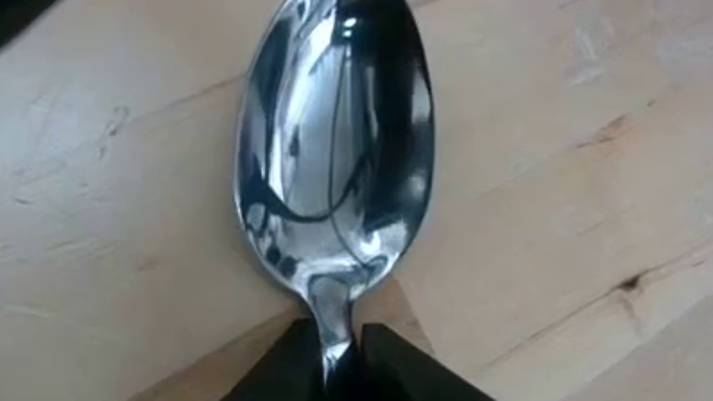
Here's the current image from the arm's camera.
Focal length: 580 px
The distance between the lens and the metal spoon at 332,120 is ten centimetres.
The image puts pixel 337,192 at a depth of ten centimetres.
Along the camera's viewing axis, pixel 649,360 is twelve centimetres out.
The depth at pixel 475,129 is eleven centimetres.
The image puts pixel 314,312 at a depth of nine centimetres.
